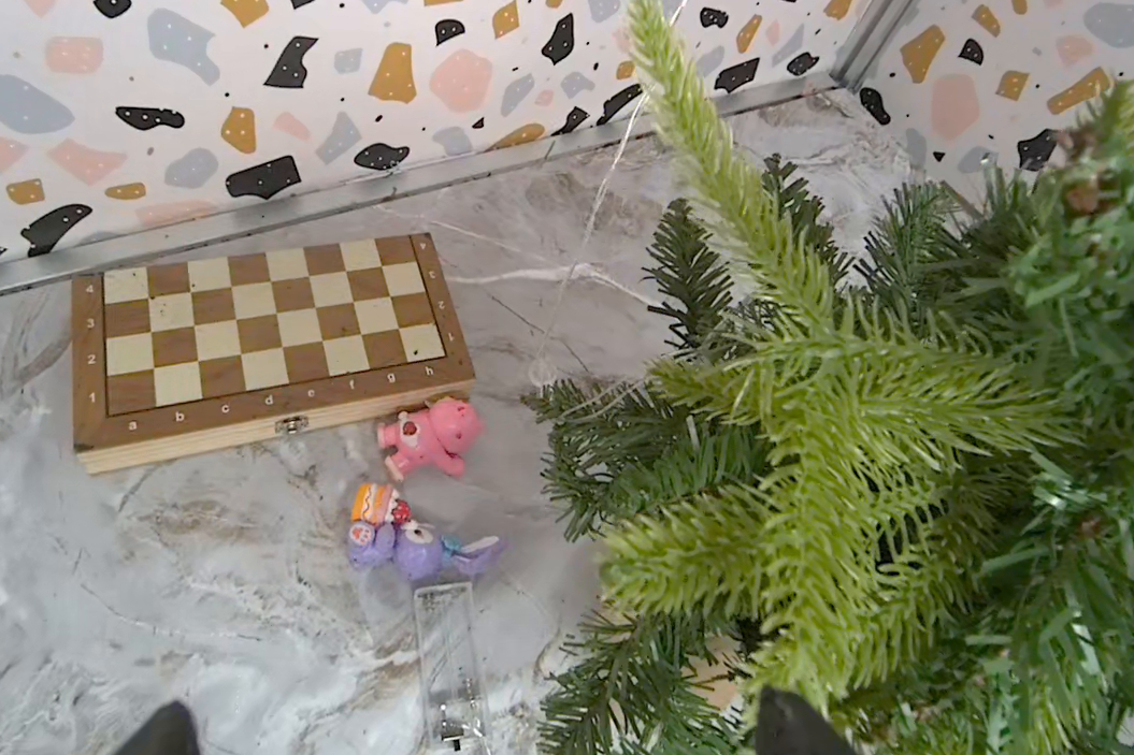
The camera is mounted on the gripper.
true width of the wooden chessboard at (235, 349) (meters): 0.121
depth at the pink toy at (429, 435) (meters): 0.452
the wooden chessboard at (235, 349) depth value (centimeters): 45.3
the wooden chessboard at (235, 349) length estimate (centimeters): 23.5
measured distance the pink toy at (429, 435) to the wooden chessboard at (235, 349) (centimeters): 13.1
